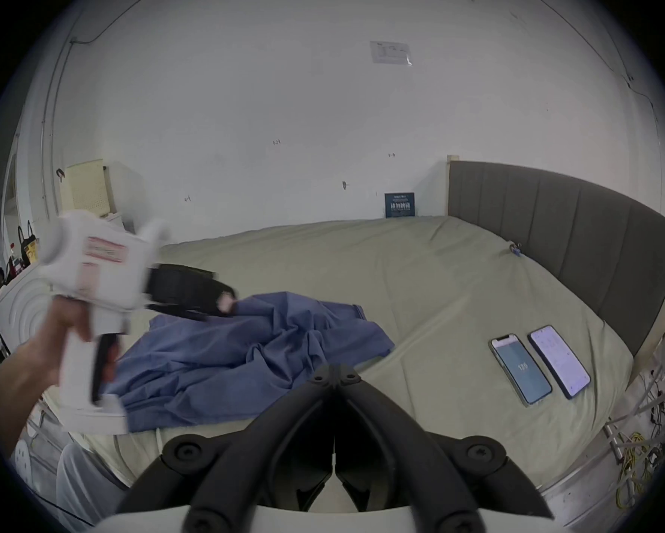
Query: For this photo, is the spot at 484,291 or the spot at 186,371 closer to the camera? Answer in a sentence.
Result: When the spot at 484,291 and the spot at 186,371 are compared by distance to the camera, the closer is the spot at 186,371.
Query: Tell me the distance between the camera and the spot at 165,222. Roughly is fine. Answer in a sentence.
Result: Seen from the camera, the spot at 165,222 lies at a depth of 46 inches.
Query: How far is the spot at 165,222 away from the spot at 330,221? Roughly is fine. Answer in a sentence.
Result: The estimated distance from the spot at 330,221 to the spot at 165,222 is 46 inches.
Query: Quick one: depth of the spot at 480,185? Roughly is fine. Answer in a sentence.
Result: The distance from the camera to the spot at 480,185 is 28 inches.
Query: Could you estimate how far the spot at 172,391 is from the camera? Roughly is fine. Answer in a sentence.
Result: The scene depth at the spot at 172,391 is 10 inches.
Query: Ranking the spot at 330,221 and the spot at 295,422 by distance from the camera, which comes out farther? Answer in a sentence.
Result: Comparing the spot at 295,422 and the spot at 330,221, the more distant object is the spot at 330,221.
